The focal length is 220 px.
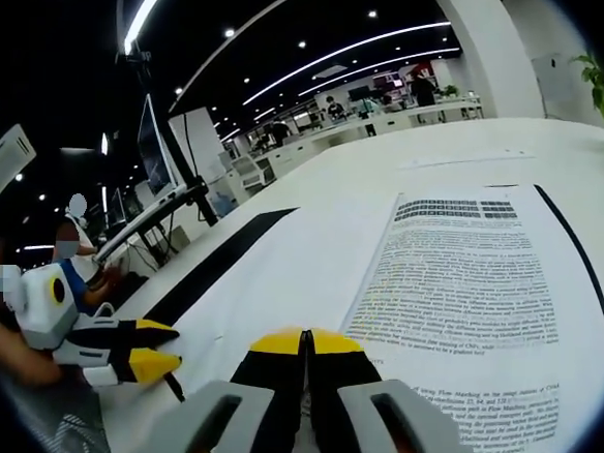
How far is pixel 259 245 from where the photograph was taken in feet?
0.974

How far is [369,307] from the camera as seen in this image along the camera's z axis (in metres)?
0.124

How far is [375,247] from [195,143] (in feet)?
16.136

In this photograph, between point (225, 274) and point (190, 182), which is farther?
point (190, 182)

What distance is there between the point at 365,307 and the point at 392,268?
39 millimetres

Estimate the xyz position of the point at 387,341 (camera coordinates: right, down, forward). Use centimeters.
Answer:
(4.5, 6.0, 9.7)

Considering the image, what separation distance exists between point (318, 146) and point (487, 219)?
2.606m

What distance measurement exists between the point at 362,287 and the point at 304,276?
58 mm

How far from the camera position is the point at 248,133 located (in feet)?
17.984

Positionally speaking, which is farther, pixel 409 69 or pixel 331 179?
pixel 409 69

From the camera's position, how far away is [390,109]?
10.796ft

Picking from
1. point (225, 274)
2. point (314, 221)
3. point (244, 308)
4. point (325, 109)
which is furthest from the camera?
point (325, 109)

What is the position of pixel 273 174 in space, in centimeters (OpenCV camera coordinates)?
(-42.9, -79.3, 323.2)

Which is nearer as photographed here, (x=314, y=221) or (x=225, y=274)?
(x=225, y=274)

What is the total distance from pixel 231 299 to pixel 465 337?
0.658 feet

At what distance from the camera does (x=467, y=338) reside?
2.88 inches

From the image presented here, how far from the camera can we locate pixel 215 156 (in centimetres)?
436.5

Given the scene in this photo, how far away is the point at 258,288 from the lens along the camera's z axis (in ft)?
0.662

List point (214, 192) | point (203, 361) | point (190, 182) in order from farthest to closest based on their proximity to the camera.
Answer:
1. point (214, 192)
2. point (190, 182)
3. point (203, 361)

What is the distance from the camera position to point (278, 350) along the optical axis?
0.080 meters

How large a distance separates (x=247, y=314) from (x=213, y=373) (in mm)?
60

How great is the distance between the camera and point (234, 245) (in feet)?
1.139

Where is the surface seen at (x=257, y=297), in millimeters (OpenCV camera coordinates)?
(-41, 64, 188)
